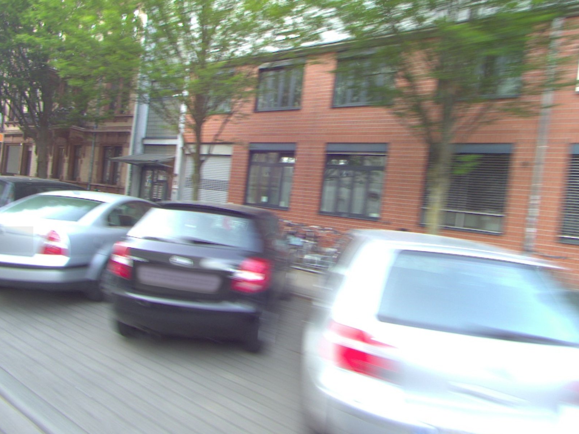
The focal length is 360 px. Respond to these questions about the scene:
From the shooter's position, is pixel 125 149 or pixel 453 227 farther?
pixel 125 149

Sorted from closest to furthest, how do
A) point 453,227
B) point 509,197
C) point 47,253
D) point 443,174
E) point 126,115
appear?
point 47,253
point 443,174
point 509,197
point 453,227
point 126,115

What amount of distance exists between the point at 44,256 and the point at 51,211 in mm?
767

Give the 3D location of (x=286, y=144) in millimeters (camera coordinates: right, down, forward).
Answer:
(-114, -2711, 13992)

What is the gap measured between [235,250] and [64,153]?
2398 centimetres

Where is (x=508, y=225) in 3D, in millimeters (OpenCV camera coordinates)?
(6100, 239, 9700)

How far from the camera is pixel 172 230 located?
139 inches

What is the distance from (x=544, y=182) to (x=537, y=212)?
778 mm

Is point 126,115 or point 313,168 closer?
point 313,168

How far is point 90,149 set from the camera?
21.4 meters

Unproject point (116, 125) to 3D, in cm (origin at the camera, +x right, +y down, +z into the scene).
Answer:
(-956, -488, 2037)

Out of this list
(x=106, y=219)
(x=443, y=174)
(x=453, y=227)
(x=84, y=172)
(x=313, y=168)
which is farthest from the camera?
(x=84, y=172)

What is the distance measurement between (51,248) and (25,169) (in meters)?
27.8

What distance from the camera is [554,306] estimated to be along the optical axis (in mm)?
1989

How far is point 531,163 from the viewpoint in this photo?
950 centimetres

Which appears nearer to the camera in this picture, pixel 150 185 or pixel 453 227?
pixel 453 227

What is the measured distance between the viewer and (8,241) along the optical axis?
4198mm

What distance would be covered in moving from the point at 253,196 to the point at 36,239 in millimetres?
11349

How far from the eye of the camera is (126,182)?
19506 mm

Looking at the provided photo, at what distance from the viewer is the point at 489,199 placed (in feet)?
33.1

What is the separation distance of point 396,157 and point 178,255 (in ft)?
31.7

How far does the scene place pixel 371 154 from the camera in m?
12.1

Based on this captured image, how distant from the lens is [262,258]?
357cm
